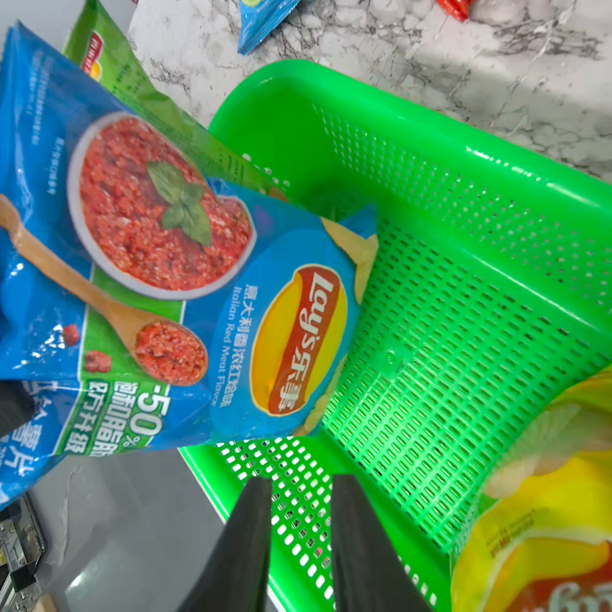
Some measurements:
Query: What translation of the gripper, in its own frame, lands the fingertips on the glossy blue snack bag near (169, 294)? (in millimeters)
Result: left by 48mm, up by 33mm and forward by 55mm
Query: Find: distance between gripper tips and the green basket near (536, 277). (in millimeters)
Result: approx. 205mm
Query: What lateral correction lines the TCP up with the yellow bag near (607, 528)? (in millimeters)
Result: right by 113mm
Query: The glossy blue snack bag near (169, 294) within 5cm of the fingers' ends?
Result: no
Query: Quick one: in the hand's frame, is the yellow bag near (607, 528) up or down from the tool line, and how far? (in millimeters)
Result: down by 35mm
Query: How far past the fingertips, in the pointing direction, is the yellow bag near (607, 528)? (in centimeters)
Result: approx. 1.5cm
